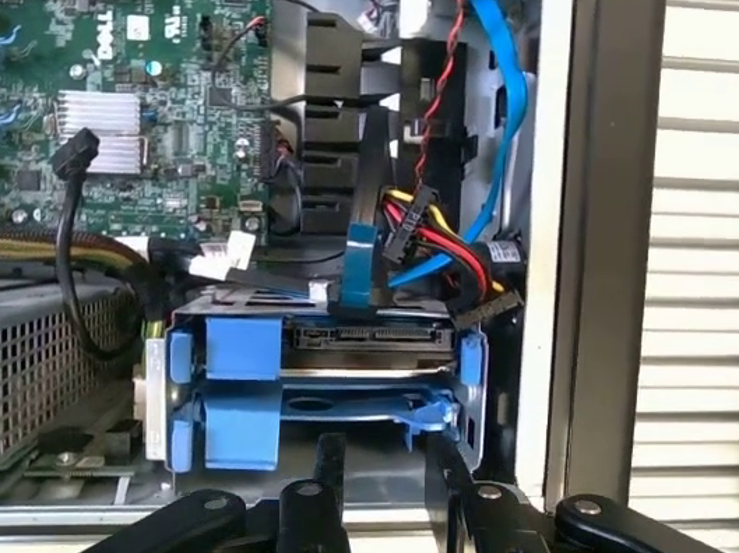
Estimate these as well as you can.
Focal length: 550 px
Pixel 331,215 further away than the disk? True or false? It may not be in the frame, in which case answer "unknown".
True
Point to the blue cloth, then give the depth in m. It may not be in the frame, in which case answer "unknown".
unknown
